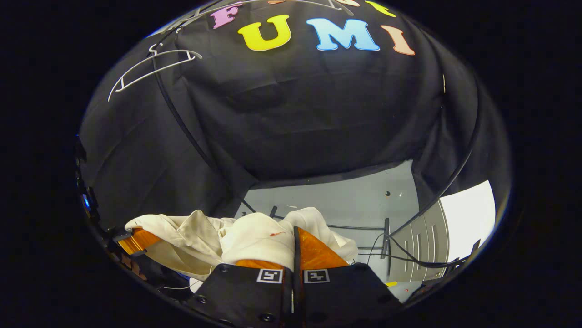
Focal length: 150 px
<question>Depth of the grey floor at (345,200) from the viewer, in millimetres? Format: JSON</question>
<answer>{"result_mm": 1073}</answer>
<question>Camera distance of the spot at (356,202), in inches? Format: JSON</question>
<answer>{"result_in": 40.3}</answer>
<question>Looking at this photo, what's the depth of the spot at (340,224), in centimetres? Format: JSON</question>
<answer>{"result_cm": 95.0}</answer>
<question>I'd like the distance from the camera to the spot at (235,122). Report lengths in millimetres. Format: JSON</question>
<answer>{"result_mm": 898}</answer>
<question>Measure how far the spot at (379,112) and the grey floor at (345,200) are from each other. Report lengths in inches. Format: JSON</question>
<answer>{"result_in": 30.8}</answer>
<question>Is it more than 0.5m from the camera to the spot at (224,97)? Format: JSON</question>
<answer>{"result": true}</answer>
